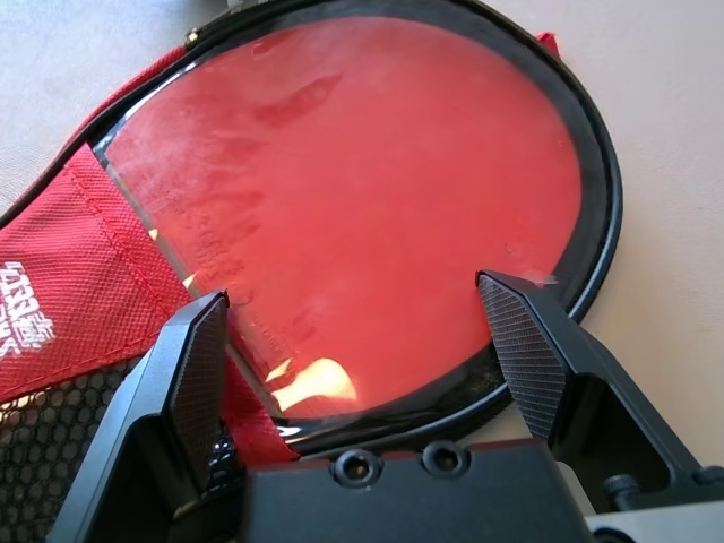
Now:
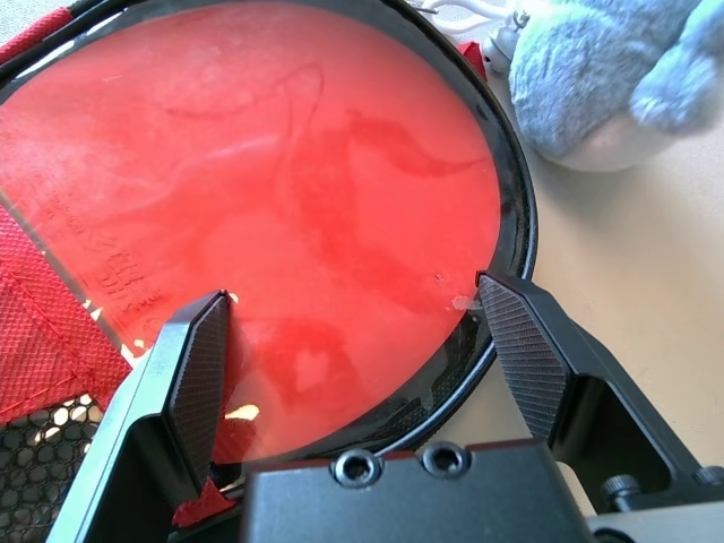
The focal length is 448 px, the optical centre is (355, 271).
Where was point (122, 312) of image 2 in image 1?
[209, 279]
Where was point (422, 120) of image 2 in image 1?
[495, 112]
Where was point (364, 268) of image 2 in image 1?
[437, 250]
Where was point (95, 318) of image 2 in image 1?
[187, 283]
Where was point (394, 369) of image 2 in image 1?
[467, 348]
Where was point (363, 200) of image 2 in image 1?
[436, 187]
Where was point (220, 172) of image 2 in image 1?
[300, 165]
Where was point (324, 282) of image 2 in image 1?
[396, 262]
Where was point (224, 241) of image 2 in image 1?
[302, 224]
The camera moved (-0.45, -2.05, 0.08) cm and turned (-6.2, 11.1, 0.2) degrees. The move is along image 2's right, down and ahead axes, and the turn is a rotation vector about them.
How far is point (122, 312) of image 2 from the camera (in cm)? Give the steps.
In image 1: (209, 279)
Lens distortion: small
Corrected for the turn = (209, 279) rotated by (6.2, -11.1, -0.2) degrees = (104, 230)
Parallax in y = 230 - 312 = -82 px
Pixels from centre = 230 - 271 = -41 px
Depth = (focal length * move down - pixels from centre * move ahead) / parallax = (448 * (-2.05) - (-41) * 0.08) / (-82) = (-918.4 - (-3.28)) / (-82) = -915.12 / (-82) = 11.2 cm
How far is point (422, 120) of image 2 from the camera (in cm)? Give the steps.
In image 1: (495, 112)
Lens distortion: small
Corrected for the turn = (495, 112) rotated by (6.2, -11.1, -0.2) degrees = (407, 62)
Parallax in y = 62 - 120 = -58 px
Pixels from centre = 62 - 271 = -209 px
Depth = (focal length * move down - pixels from centre * move ahead) / parallax = (448 * (-2.05) - (-209) * 0.08) / (-58) = (-918.4 - (-16.72)) / (-58) = -901.68 / (-58) = 15.5 cm
